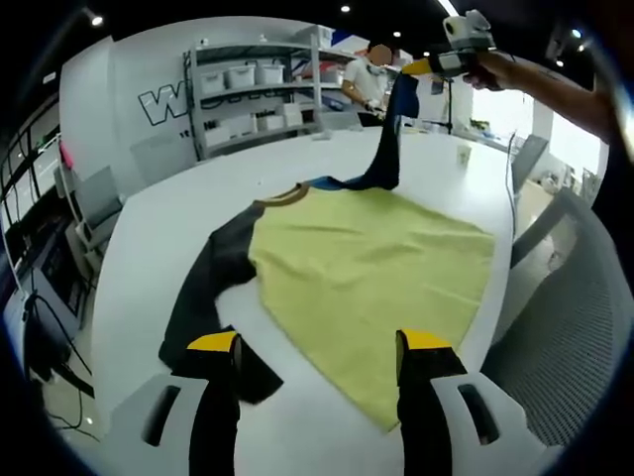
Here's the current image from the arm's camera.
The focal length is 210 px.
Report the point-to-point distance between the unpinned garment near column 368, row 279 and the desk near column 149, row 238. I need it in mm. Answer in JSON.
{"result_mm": 468}
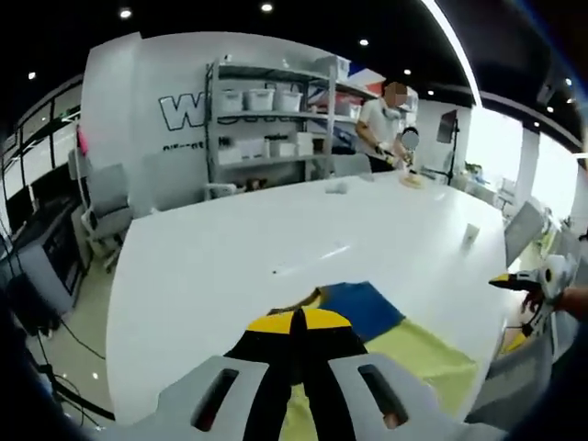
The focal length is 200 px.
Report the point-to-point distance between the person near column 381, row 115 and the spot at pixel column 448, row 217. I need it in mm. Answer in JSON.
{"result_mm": 1143}
